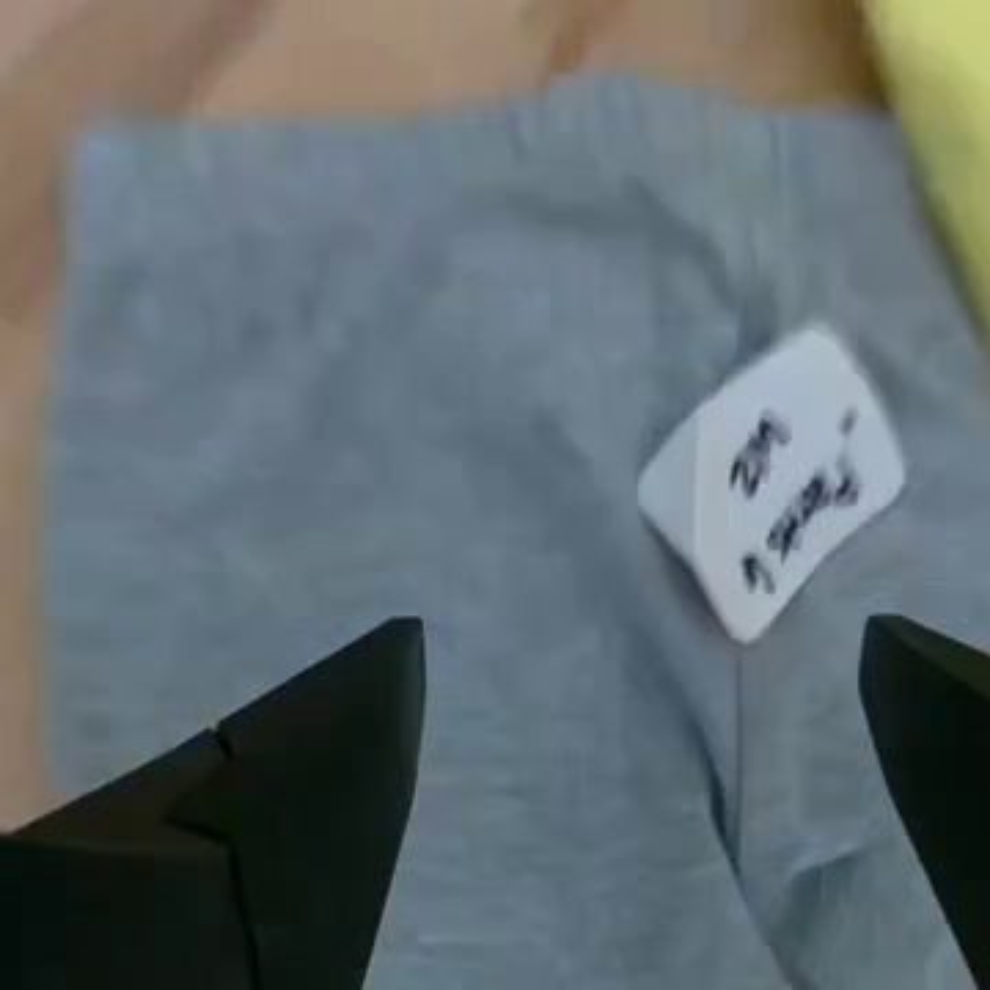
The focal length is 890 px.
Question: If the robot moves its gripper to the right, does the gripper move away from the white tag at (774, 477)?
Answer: no

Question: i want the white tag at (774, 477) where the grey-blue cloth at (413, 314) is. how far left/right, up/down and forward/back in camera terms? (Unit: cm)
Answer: left: 5.9, then up: 2.6, then back: 0.2

